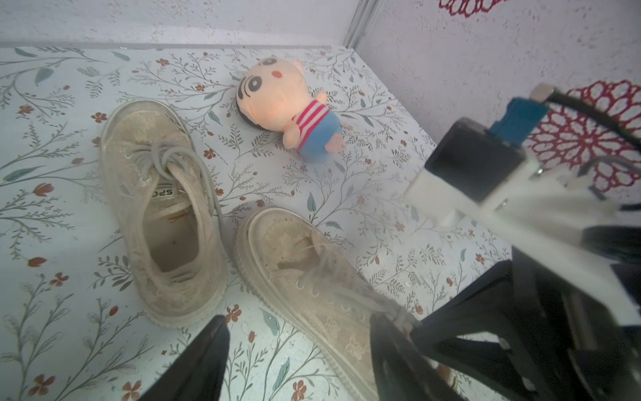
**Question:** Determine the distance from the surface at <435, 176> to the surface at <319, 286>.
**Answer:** 145 millimetres.

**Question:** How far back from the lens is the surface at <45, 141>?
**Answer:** 256 millimetres.

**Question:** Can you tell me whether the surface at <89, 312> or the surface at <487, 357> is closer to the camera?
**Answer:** The surface at <487, 357>.

